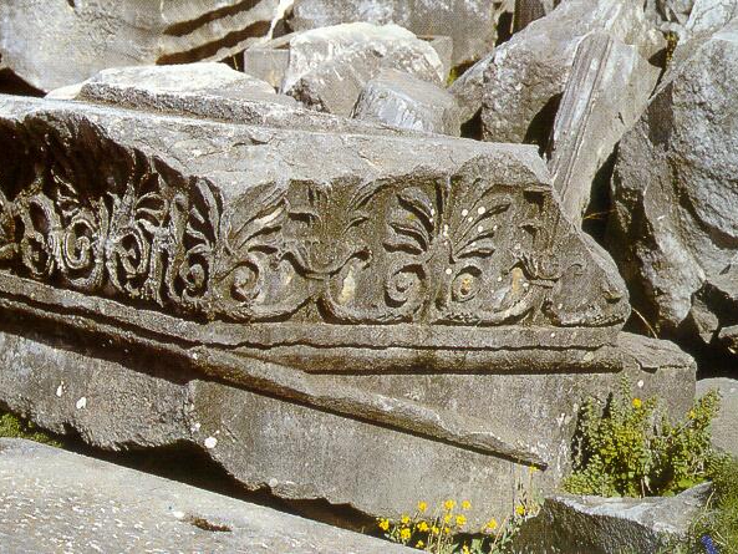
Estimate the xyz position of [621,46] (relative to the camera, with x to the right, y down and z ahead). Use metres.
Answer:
(1.12, -1.02, 5.43)

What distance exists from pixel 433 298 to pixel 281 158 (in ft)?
2.15

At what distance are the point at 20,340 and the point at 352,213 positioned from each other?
3.65 ft

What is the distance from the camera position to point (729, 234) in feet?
15.8

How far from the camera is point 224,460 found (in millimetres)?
3368

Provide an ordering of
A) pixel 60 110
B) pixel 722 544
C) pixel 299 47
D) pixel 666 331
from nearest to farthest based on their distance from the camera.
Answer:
pixel 722 544 < pixel 60 110 < pixel 666 331 < pixel 299 47

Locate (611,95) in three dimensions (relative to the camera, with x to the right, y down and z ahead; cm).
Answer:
(105, -79, 531)

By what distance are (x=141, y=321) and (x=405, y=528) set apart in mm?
984

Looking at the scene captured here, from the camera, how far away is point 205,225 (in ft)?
10.6

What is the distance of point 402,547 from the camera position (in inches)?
113

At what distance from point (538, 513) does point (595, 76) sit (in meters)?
2.47

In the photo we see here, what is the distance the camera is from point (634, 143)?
4957 mm

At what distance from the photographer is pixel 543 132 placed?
5.55 meters

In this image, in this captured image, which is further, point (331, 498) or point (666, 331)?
point (666, 331)

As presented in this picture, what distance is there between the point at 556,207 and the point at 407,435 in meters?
0.84

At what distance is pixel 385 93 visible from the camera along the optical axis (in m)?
5.10

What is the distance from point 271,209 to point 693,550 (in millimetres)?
1377

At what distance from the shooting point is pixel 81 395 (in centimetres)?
354

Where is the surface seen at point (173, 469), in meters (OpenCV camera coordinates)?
(-0.57, 0.56, 3.53)

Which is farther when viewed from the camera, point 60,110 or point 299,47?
point 299,47

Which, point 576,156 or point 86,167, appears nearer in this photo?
point 86,167

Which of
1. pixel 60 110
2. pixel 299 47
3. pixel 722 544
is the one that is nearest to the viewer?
pixel 722 544

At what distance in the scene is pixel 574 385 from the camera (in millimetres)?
3993
